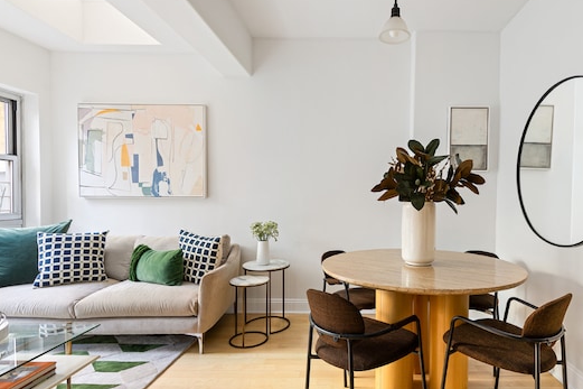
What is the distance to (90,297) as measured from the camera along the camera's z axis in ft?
8.67

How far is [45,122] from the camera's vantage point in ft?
11.9

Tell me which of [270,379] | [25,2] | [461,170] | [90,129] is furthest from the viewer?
[90,129]

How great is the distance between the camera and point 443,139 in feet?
10.2

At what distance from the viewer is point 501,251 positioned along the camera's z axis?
2928 mm

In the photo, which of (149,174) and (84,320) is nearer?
(84,320)

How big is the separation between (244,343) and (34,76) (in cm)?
324

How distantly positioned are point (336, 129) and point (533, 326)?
2400 mm

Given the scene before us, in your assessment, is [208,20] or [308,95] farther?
[308,95]

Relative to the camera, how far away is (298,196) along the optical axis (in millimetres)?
3416

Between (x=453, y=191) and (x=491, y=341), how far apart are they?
0.82 m

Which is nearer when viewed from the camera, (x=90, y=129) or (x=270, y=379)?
(x=270, y=379)

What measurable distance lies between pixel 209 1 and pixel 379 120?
179 centimetres

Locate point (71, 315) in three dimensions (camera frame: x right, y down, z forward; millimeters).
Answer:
(-1599, 886, 2593)

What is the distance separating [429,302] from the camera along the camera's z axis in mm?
2056

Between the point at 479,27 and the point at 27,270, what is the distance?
4.44 meters

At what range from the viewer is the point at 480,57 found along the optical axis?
3069 millimetres

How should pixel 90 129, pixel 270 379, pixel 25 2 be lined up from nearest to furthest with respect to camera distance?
pixel 270 379
pixel 25 2
pixel 90 129

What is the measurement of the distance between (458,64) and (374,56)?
2.58 feet

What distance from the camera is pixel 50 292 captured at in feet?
8.93

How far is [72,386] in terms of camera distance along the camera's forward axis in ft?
7.46

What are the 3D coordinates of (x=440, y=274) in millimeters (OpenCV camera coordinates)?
(822, 438, 1801)

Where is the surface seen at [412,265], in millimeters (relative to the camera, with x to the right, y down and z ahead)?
(734, 427, 1992)
